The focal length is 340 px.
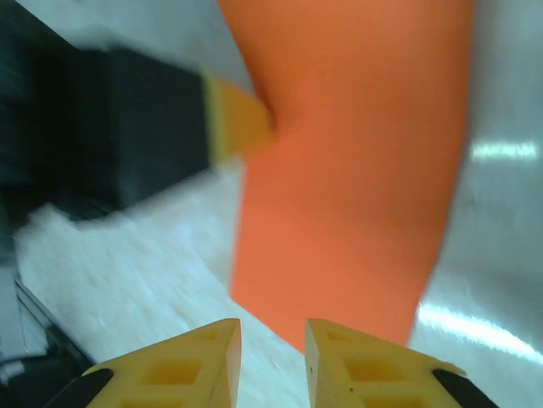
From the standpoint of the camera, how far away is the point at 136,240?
0.254m

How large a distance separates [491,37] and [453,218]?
0.054 m

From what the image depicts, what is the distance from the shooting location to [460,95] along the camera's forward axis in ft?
0.333

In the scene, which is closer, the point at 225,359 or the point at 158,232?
the point at 225,359

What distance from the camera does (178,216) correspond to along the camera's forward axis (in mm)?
212

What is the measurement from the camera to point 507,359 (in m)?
0.103

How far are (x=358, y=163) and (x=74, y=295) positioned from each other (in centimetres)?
37.6

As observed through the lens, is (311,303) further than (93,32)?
No

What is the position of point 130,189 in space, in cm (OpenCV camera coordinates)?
(-4.6, -0.6, 10.8)

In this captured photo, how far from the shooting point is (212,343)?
7.4 cm

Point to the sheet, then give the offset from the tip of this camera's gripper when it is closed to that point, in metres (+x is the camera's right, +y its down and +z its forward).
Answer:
(356, 170), offset (0.032, -0.050, 0.034)

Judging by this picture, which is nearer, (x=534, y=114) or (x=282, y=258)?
(x=534, y=114)

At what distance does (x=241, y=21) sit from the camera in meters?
0.155

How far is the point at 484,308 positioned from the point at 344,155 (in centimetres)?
7.0

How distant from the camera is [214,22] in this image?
0.548 ft

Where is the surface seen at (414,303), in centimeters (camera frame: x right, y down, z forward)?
(5.1, 3.5, 12.0)

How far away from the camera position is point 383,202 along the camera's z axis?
0.122 m

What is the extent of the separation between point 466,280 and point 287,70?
106 millimetres
